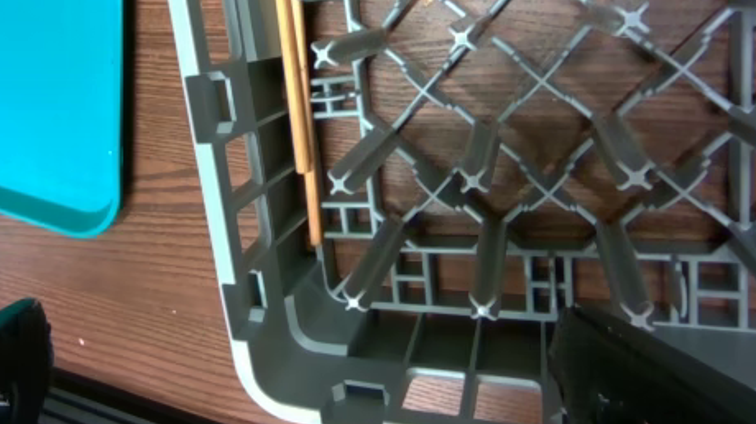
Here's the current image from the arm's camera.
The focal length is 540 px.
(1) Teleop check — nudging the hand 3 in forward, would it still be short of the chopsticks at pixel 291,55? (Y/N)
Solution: Y.
